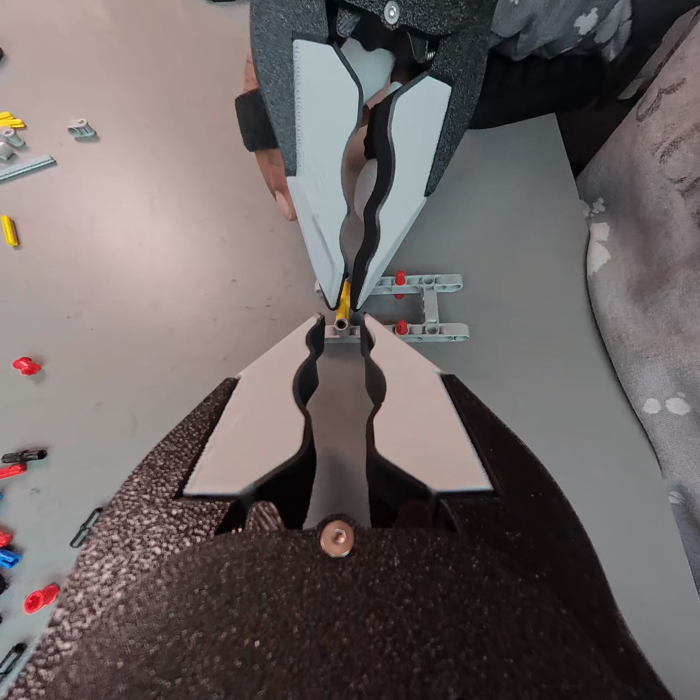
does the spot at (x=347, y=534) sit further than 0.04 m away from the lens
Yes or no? Yes.
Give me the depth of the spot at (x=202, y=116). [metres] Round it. 0.23 m.
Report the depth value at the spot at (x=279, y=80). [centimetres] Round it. 10 cm.
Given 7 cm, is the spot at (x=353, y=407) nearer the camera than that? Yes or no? No.
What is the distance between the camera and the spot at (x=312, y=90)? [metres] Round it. 0.11 m.
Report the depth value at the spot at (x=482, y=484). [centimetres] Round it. 6 cm.
